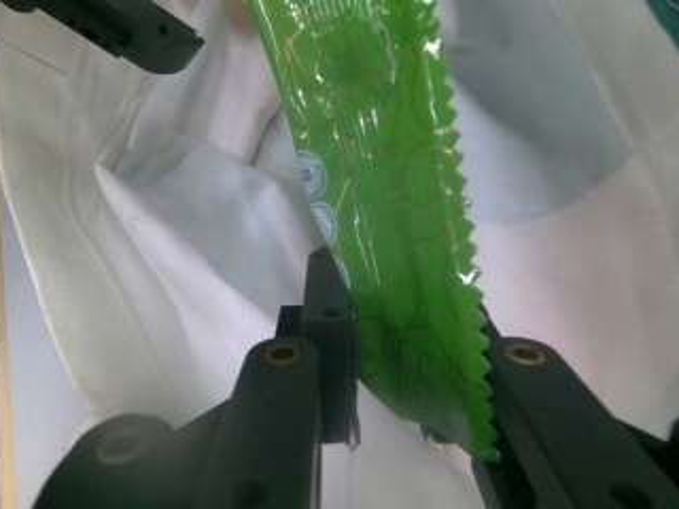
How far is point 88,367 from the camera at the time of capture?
0.470 feet

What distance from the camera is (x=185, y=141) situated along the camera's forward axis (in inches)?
9.05

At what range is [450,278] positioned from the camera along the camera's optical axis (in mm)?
69

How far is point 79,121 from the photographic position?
19.3 cm

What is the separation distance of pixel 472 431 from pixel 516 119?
0.151m

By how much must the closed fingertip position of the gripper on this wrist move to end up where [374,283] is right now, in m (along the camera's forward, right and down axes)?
(-0.024, -0.001, -0.003)

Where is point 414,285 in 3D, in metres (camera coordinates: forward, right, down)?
(0.078, 0.013, 0.005)

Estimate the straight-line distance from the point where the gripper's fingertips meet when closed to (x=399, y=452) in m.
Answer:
0.082

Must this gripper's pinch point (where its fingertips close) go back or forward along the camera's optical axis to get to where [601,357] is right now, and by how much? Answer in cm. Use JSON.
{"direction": "forward", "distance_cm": 3.5}

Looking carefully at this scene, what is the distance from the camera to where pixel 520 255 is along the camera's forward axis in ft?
0.557

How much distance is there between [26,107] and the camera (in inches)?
6.99

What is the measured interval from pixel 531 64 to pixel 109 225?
7.01 inches

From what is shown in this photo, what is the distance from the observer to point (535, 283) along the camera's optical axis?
0.164 m

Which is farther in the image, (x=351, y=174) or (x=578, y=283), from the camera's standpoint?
(x=578, y=283)

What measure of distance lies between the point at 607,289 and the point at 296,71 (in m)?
0.123

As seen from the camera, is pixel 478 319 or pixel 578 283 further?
pixel 578 283

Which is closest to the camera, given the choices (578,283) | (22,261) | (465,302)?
(465,302)

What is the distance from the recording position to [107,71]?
0.202 metres

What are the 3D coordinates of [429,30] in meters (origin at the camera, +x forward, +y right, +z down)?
(0.066, 0.013, -0.032)

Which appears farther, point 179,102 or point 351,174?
point 179,102

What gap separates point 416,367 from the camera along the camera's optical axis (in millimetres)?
82

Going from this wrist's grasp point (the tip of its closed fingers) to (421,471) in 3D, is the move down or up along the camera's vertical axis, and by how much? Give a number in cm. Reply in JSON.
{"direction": "down", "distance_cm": 6.8}

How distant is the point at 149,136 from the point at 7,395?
0.496 ft

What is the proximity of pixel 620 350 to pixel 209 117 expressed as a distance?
0.209 m

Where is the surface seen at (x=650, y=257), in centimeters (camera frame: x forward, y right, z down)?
(14.1, 9.5, 0.1)

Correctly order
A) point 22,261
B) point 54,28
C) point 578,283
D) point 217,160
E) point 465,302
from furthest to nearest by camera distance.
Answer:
point 22,261, point 217,160, point 54,28, point 578,283, point 465,302

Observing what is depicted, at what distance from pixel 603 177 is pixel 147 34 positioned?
0.493 feet
